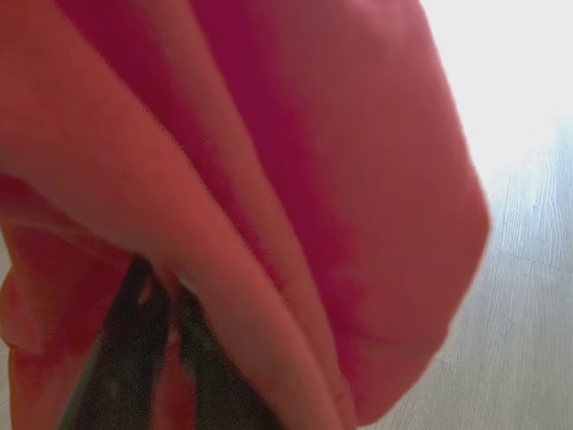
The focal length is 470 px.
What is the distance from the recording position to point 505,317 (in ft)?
2.749

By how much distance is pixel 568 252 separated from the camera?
3.216ft

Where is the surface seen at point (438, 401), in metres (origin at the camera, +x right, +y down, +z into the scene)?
(0.189, 0.240, 0.700)

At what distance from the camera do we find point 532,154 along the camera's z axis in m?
1.266

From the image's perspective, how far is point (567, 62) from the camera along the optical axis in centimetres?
183.6

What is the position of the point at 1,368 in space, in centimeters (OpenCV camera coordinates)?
(-40.3, 22.6, 62.4)

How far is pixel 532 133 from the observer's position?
136.0cm

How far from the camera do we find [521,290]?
2.913 feet

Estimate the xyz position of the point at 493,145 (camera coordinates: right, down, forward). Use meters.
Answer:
(0.495, -0.177, 1.291)

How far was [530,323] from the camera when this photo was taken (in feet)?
2.730

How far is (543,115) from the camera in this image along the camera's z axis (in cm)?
145.2

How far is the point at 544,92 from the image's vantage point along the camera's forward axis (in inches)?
62.65
